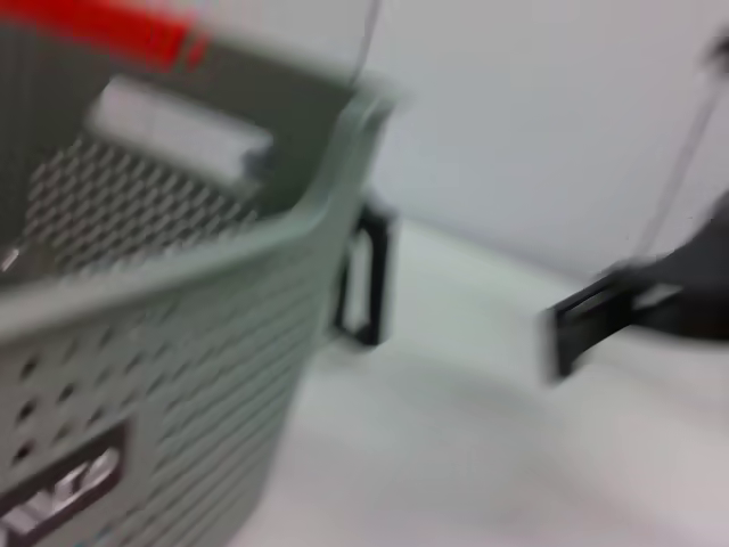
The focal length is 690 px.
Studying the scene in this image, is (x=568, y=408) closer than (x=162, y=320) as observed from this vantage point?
No

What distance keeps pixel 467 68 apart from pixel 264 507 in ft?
1.98

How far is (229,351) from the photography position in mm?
230

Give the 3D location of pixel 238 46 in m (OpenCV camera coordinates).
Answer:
(-0.054, -0.106, 0.319)

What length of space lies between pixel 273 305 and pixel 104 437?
0.08m

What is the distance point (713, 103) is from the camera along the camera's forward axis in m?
0.73

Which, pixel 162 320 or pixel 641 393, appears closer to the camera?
pixel 162 320

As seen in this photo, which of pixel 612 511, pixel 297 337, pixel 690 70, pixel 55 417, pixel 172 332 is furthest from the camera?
pixel 690 70

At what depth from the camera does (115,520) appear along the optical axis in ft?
0.67

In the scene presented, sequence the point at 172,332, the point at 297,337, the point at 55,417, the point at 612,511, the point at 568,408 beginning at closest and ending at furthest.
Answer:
1. the point at 55,417
2. the point at 172,332
3. the point at 297,337
4. the point at 612,511
5. the point at 568,408

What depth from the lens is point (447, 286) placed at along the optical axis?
2.482 ft

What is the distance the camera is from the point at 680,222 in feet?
2.55

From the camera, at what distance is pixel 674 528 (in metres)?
0.45

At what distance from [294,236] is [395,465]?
23.9cm

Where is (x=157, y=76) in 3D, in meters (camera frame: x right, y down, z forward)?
(-0.097, -0.098, 0.340)

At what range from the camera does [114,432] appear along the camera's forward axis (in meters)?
0.19

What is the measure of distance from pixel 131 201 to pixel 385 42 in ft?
1.79

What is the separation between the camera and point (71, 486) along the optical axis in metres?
0.18

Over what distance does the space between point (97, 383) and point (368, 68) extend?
73.7 centimetres

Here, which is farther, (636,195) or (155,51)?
(636,195)

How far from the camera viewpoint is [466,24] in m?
0.80

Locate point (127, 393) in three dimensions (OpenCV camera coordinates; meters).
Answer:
(-0.061, 0.030, 0.184)

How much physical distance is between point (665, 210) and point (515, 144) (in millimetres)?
181
